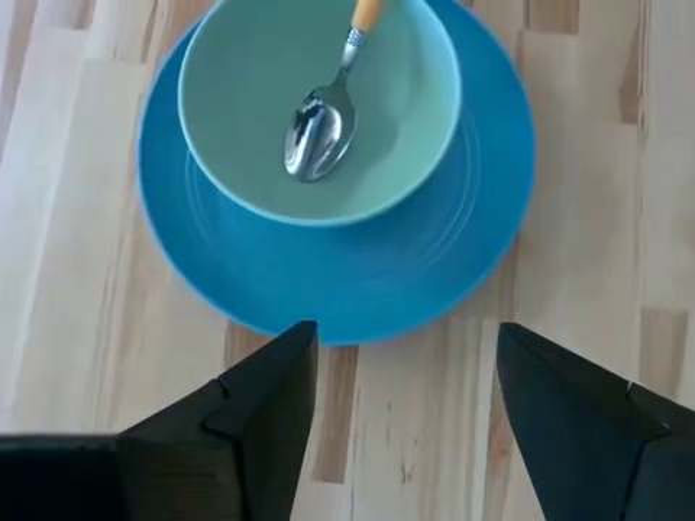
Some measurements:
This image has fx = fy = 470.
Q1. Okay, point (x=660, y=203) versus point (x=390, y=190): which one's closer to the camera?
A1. point (x=390, y=190)

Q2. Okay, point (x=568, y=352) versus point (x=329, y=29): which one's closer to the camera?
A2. point (x=568, y=352)

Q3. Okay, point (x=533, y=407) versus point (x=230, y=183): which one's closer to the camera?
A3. point (x=533, y=407)

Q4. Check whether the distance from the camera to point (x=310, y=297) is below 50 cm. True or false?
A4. true

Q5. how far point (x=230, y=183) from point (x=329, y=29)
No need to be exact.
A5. 12 cm

